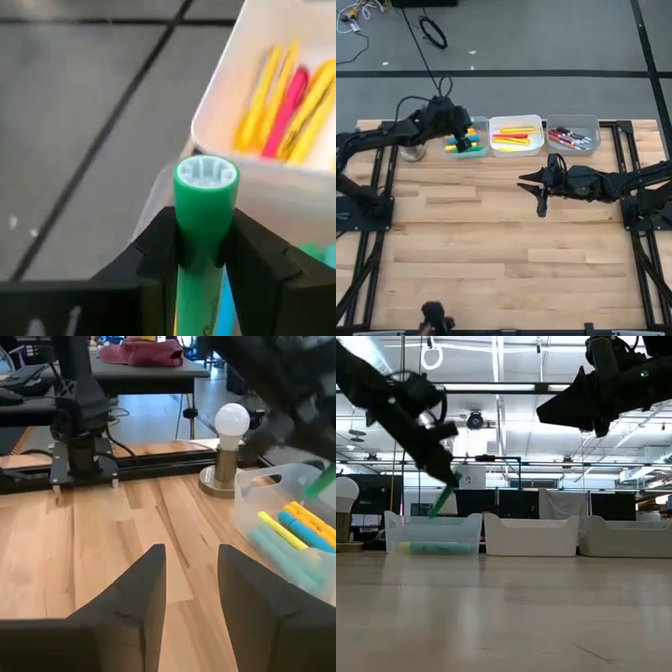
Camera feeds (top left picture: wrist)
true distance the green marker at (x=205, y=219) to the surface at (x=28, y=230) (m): 1.6
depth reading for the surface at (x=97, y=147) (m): 1.6
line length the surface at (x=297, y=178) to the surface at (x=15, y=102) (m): 2.2
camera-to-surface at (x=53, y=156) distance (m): 1.7
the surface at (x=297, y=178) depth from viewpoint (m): 0.2
